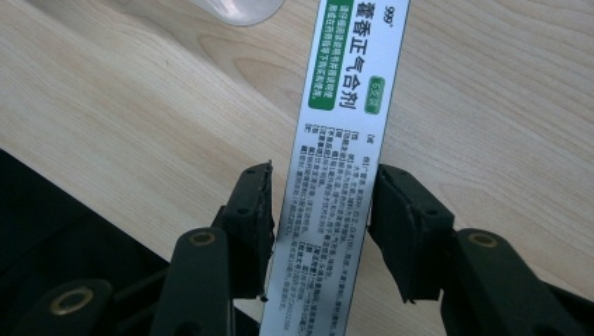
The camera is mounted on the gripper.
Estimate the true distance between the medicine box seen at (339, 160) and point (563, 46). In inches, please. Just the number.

7.1

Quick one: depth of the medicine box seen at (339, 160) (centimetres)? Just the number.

8.4

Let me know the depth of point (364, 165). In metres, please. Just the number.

0.083

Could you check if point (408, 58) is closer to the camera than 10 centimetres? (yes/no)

no

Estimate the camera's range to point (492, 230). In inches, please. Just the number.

7.1

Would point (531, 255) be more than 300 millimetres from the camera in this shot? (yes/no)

no

